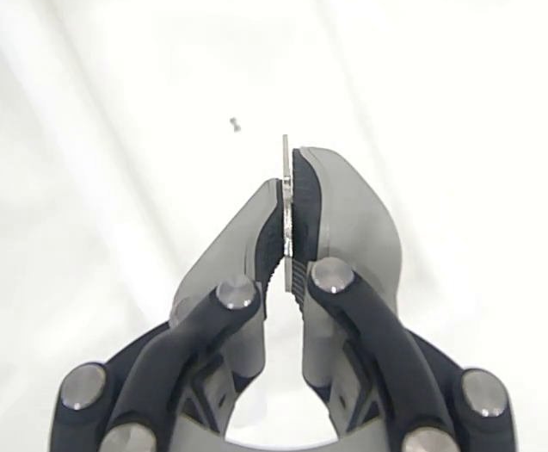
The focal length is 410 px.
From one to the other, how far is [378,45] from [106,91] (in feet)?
0.451

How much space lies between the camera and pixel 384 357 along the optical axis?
0.243 feet

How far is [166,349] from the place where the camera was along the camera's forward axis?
77 millimetres

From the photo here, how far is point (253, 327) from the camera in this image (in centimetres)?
8.6

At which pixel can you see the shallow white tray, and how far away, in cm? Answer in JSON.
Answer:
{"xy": [3, 0], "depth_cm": 15.6}

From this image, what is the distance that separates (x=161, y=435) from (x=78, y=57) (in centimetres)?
17.8

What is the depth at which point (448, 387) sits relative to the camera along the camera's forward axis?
75 mm

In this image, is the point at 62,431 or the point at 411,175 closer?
the point at 62,431

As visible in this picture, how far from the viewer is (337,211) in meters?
0.105

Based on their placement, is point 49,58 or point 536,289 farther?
point 536,289

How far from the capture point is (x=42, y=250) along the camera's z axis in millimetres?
220

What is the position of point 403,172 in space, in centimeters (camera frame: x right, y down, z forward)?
(7.3, -2.9, 22.3)

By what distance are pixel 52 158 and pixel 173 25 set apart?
0.307 feet

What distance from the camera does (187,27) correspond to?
18.8 centimetres

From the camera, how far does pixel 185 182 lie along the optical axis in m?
0.209

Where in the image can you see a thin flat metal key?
[286,173]

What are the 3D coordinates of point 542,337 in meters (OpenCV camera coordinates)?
(0.179, 0.073, 0.278)

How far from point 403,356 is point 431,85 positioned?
0.623 ft

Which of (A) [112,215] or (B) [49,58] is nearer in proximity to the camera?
(B) [49,58]
